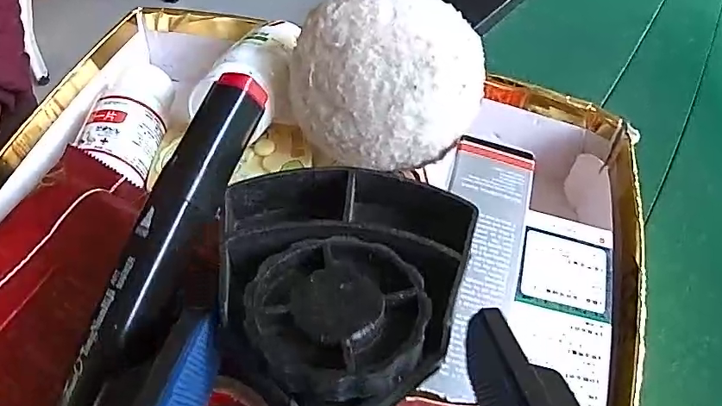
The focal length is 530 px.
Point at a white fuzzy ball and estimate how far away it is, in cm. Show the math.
Position in the image: (388, 87)
Opposite edges: (291, 65), (483, 86)
Size in the image = √((483 - 291)² + (86 - 65)²) = 193 px
Real size ≈ 6.1 cm
Distance = focal length × real size / size in the image = 530 × 6.1 / 193 = 16.8 cm
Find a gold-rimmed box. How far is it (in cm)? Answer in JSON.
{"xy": [626, 174], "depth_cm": 16.7}
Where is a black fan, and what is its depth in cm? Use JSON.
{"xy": [345, 294], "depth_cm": 10.5}
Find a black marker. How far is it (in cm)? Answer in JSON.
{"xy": [185, 225], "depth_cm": 11.8}
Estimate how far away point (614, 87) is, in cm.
25.9
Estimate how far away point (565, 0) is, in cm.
31.6
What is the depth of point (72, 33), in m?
1.575
